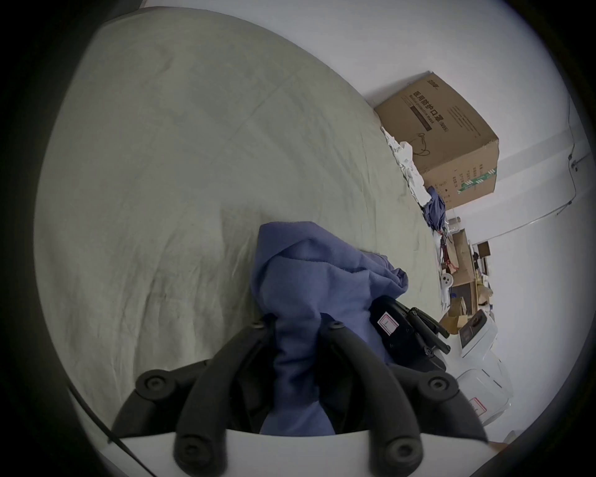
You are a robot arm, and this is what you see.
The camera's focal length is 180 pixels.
larger camera distance the spot at x=156, y=143 or the spot at x=421, y=228:
spot at x=421, y=228
larger camera distance the spot at x=185, y=361 or the spot at x=375, y=128:
spot at x=375, y=128
larger camera distance the spot at x=394, y=163 or the spot at x=165, y=292:
spot at x=394, y=163
range the spot at x=156, y=143 to the spot at x=394, y=163 (millimeters):
665
depth reading for the spot at x=200, y=114 (millimeters):
122
distance between the spot at x=165, y=292 and the spot at x=185, y=361 (millimeters):
43
